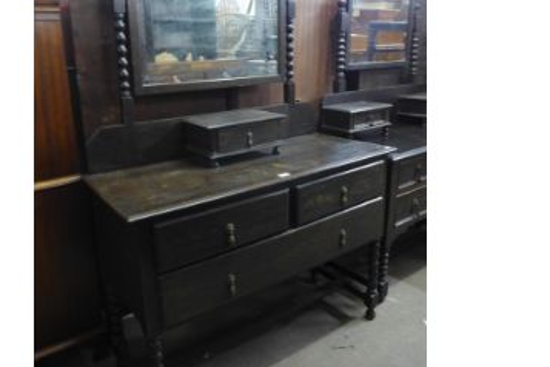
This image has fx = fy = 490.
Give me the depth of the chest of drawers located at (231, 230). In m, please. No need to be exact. 1.51
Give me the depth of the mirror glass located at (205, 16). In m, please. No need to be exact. 1.88
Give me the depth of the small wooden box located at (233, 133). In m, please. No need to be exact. 1.75
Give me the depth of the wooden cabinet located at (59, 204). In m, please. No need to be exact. 1.74
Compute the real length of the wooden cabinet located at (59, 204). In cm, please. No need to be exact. 123
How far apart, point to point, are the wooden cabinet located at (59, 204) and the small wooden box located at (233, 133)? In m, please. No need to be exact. 0.66
